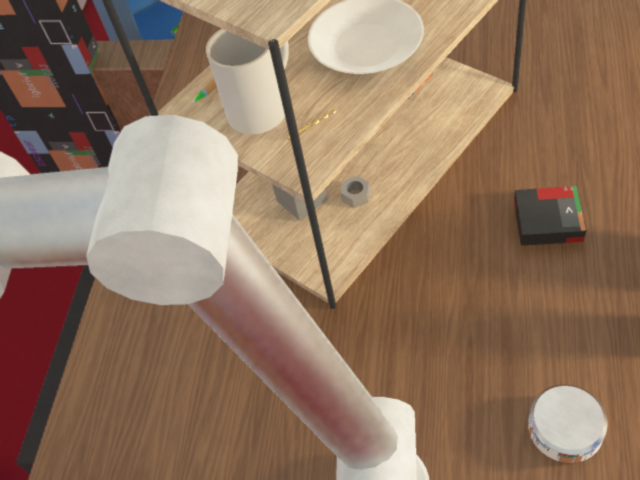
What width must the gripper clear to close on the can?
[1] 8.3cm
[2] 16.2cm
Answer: 1
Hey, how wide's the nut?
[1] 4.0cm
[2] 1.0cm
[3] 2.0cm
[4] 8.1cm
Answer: 1
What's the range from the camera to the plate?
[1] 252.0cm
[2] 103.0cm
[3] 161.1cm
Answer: 2
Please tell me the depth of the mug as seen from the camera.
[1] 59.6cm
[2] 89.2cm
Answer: 2
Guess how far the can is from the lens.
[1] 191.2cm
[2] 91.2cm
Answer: 2
